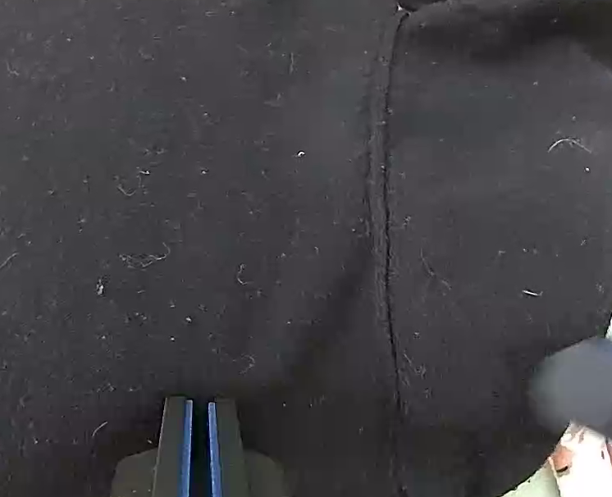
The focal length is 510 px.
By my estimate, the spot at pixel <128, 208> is 134 millimetres from the camera.
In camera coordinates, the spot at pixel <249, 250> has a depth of 138 millimetres.
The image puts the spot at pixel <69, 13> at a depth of 153 millimetres.
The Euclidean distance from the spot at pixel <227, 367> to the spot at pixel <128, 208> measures 51 millimetres.
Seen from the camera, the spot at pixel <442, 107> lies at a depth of 162 millimetres.
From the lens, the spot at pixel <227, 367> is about 130 millimetres away.
